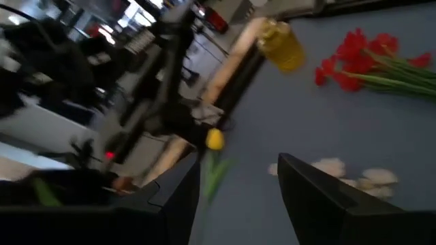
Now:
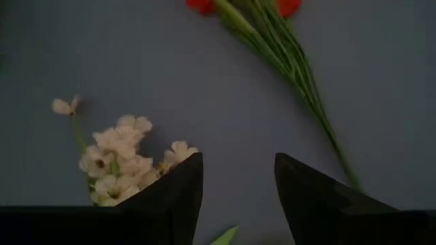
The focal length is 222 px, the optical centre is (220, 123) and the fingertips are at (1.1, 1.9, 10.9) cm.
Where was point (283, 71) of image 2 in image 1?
out of view
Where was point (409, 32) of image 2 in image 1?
out of view
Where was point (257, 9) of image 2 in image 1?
[391, 69]
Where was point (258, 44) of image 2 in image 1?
[409, 88]
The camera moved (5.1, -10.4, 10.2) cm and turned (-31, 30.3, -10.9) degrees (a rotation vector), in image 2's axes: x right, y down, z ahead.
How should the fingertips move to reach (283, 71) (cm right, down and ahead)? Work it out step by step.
Same point in image 1: out of view, so can't triangulate
Depth ≈ 19.3 cm
Right of the camera = (x − centre x) × depth ÷ focal length = (283 − 220) × 19.3 ÷ 222 = 5.5 cm
Down from the camera = (y − centre y) × depth ÷ focal length = (71 − 123) × 19.3 ÷ 222 = -4.5 cm
Offset = (right, down, depth) − fingertips = (5.5, -4.5, 19.3) − (1.1, 1.9, 10.9) = (4.4, -6.4, 8.4) cm
Between the fingers? no
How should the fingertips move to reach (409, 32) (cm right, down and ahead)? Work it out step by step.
Same point in image 1: out of view, so can't triangulate
Depth ≈ 18.8 cm
Right of the camera ≈ 16.2 cm
Down from the camera ≈ -7.8 cm
Offset = (right, down, depth) − fingertips = (16.2, -7.8, 18.8) − (1.1, 1.9, 10.9) = (15.1, -9.7, 7.9) cm
Between the fingers? no
